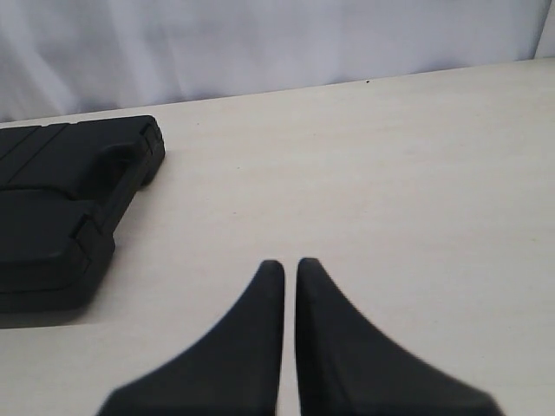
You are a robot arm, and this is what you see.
Prompt: From where this photo was taken, how far away is the surface at x=50, y=178? No need to be exact. Reply in plain English.
Response: I'd say 43 cm.

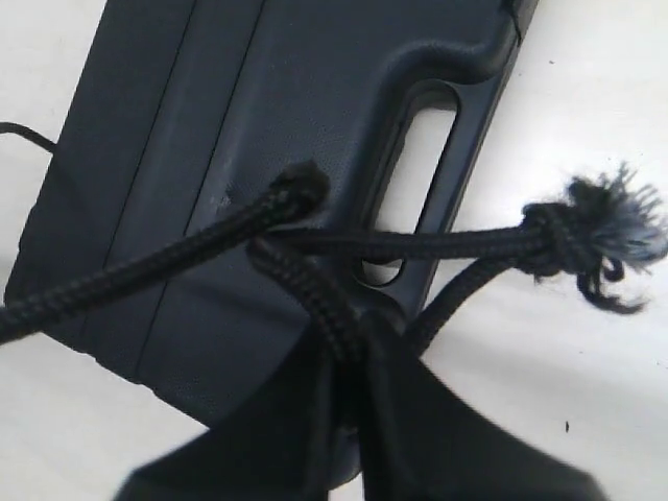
Prompt: From where this photo was taken, how far away is the case at pixel x=262, y=94? No need to be exact. Reply in plain English.
Response: I'd say 24 cm.

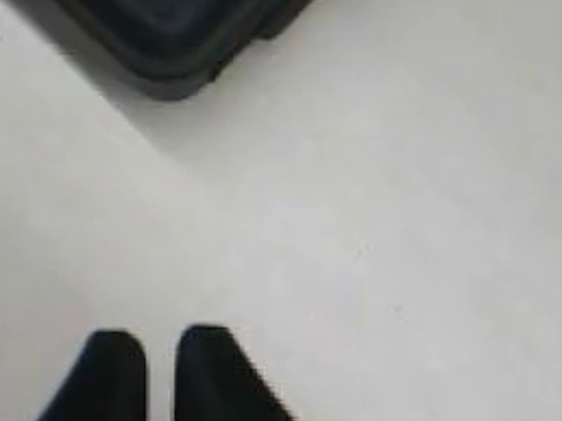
Prompt: From where this photo was taken, how far away is the surface at x=112, y=315? No need to be exact. Reply in plain English.
Response: I'd say 29 cm.

